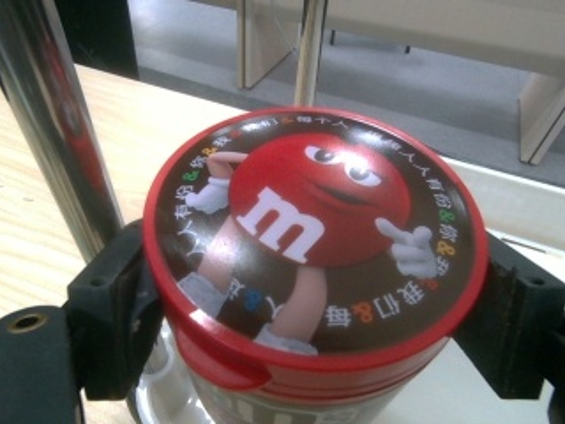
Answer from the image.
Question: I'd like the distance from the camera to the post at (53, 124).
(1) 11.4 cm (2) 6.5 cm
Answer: (2)

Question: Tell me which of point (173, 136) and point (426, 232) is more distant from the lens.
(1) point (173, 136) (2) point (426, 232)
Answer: (1)

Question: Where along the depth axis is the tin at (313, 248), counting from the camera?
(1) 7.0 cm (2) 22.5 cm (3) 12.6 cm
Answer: (1)

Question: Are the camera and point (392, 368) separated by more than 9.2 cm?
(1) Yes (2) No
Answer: (2)

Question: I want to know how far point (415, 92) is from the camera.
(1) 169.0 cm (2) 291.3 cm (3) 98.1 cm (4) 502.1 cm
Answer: (1)

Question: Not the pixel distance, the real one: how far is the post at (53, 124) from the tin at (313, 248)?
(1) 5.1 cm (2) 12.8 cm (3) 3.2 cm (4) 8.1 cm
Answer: (1)

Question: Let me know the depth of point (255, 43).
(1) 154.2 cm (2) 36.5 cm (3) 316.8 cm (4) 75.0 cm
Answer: (1)

